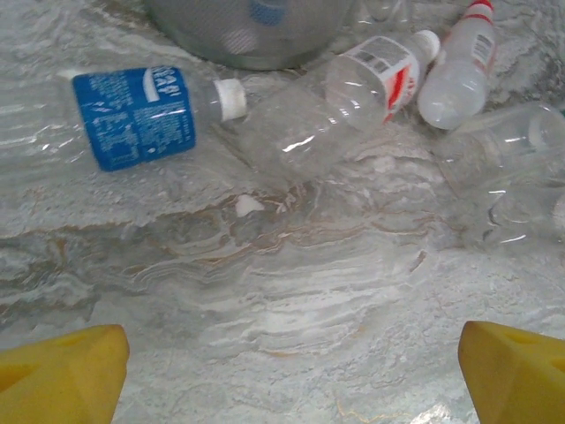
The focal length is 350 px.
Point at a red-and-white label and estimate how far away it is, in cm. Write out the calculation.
Pixel: (381, 55)
Edge pixels: (370, 39), (407, 103)
Size in pixels = sqrt((407 - 370)^2 + (103 - 39)^2) = 74 px
Actual size ≈ 6.2 cm
Depth = focal length * actual size / size in pixels = 350 * 6.2 / 74 = 29.3 cm
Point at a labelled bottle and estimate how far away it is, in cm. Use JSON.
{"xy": [454, 92], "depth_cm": 29.9}
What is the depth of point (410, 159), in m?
0.326
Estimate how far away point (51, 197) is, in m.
0.246
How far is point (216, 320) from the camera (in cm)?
23.9
